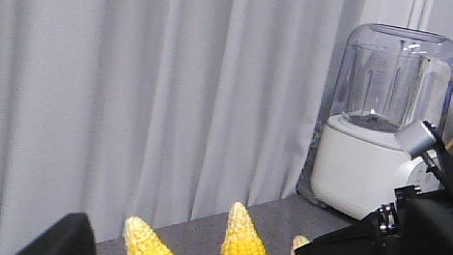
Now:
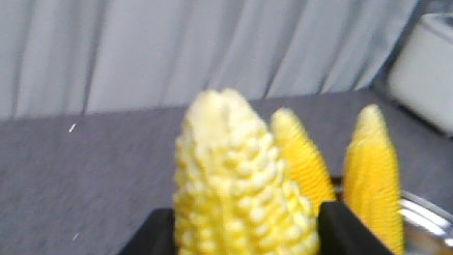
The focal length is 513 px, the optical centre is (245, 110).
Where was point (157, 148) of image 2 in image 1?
out of view
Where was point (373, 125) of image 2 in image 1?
[240, 219]
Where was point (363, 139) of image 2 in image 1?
[232, 235]
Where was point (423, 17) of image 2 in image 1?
[329, 119]
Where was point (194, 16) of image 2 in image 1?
[98, 150]
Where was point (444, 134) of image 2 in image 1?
hidden
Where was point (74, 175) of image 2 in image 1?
out of view
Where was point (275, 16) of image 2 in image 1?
[182, 138]
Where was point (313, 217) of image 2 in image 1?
moved
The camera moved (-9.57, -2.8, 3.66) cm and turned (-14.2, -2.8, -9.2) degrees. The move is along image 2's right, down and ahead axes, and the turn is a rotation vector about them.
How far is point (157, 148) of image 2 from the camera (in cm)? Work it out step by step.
In image 1: out of view, so can't triangulate
Depth ≈ 64.0 cm
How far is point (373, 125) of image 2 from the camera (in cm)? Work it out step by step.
In image 1: (240, 219)
Lens distortion: small
With the camera's turn undone = (240, 219) rotated by (14.2, 2.8, 9.2) degrees = (258, 91)
Disparity in x = 258 - 373 = -115 px
Pixels from centre = 258 - 245 = 13 px
Depth = (focal length · move right - pixels from centre · move ahead) / disparity = (513 · (-9.57) - 13 · 3.66) / (-115) = (-4909.41 - 47.58) / (-115) = -4956.99 / (-115) = 43.1 cm
